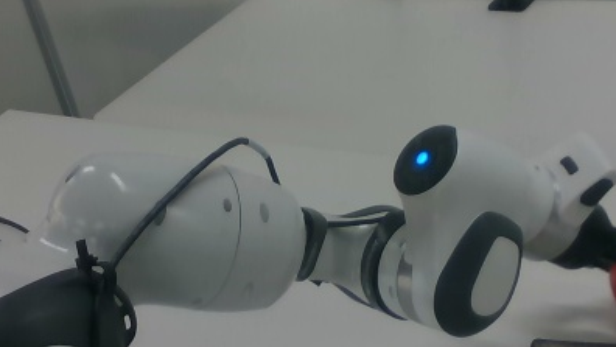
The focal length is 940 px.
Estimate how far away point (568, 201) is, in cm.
85.2
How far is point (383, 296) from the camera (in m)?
0.85
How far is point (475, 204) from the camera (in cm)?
79.8
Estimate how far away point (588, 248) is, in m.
0.90
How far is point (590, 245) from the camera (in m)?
0.90
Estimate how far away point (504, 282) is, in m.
0.81
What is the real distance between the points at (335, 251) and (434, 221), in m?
0.11
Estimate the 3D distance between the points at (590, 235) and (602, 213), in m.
0.03
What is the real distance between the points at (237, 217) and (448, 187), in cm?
20.8
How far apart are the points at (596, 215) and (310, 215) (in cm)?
28.3
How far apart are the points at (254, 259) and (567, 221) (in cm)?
34.2
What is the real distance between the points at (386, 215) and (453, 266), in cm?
11.7
